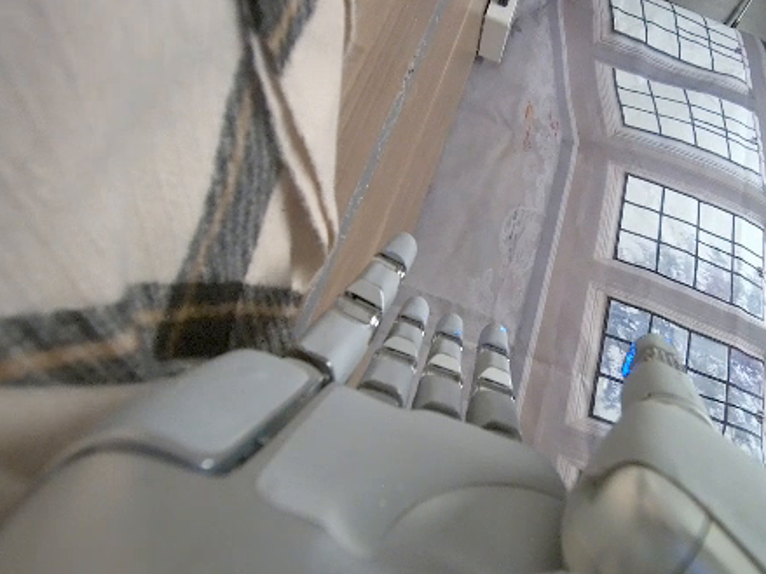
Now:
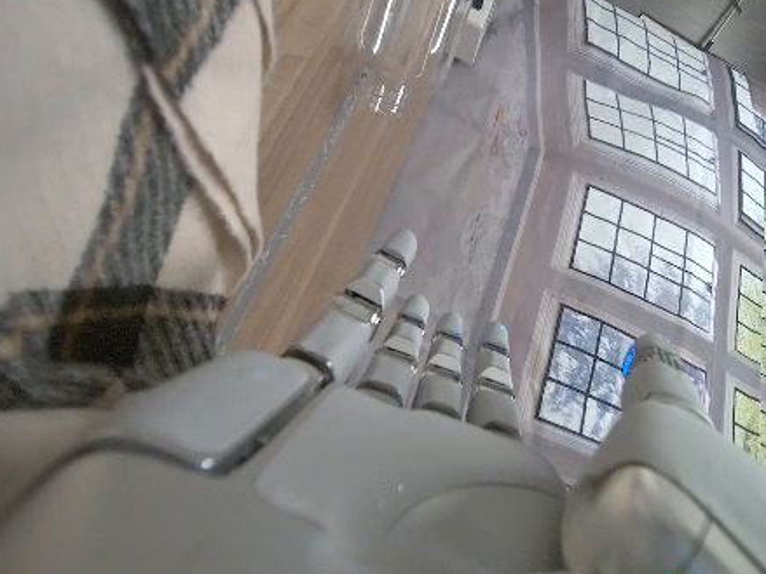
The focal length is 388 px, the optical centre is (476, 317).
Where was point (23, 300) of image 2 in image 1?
[137, 294]
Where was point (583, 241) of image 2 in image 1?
[626, 231]
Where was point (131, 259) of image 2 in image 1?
[228, 252]
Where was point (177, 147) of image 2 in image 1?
[273, 129]
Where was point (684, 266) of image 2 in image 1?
[733, 251]
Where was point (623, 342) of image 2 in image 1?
[676, 334]
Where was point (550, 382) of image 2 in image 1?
[602, 379]
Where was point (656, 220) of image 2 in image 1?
[700, 205]
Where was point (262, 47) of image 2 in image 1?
[345, 24]
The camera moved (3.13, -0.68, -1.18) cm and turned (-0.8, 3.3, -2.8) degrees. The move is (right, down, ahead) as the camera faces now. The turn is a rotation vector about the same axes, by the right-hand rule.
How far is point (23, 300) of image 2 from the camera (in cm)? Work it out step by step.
In image 1: (137, 294)
Lens distortion: small
Corrected for the turn = (137, 294) rotated by (0.8, -3.3, 2.8) degrees = (97, 269)
Parallax in x = 97 - 23 = 74 px
Pixels from centre = 97 - 476 = -379 px
Depth = (focal length × move right - pixels from centre × move ahead) / parallax = (388 × 3.13 - (-379) × (-1.18)) / 74 = (1214.44 - 447.22) / 74 = 767.22 / 74 = 10.4 cm
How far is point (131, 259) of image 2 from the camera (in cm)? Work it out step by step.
In image 1: (228, 252)
Lens distortion: small
Corrected for the turn = (228, 252) rotated by (0.8, -3.3, 2.8) degrees = (198, 231)
Parallax in x = 198 - 131 = 67 px
Pixels from centre = 198 - 476 = -278 px
Depth = (focal length × move right - pixels from centre × move ahead) / parallax = (388 × 3.13 - (-278) × (-1.18)) / 67 = (1214.44 - 328.04) / 67 = 886.4 / 67 = 13.2 cm
